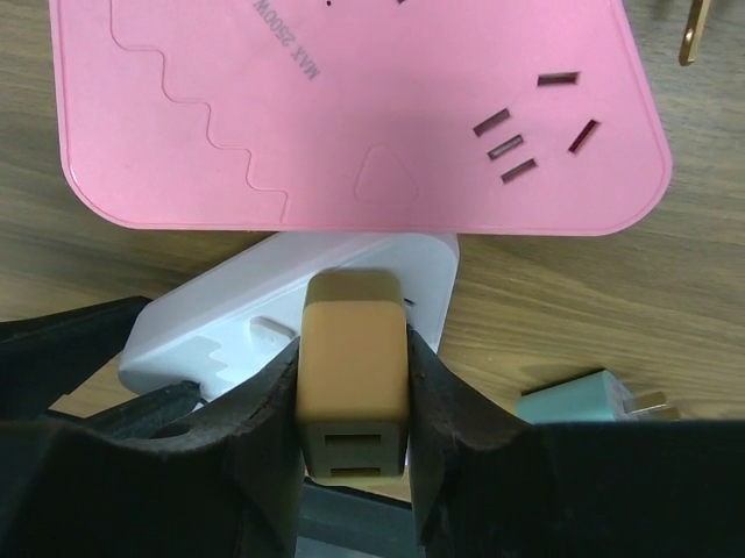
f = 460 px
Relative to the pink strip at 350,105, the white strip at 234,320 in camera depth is farther.
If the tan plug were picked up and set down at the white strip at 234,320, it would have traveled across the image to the left.
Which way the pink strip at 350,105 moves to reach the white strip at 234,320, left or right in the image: left.
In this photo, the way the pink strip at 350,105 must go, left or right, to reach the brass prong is right.
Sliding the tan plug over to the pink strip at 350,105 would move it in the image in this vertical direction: up.
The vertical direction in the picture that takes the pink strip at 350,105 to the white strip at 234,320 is down.
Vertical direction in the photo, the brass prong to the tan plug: down.
